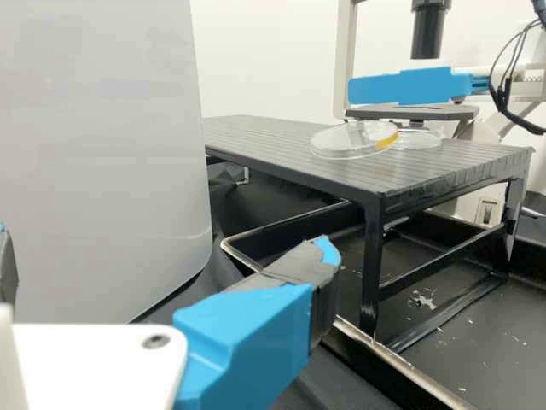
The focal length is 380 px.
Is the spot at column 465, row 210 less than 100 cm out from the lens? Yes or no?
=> Yes
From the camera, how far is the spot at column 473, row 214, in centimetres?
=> 53.6 cm
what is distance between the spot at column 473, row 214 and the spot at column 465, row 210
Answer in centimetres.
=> 1.2 cm
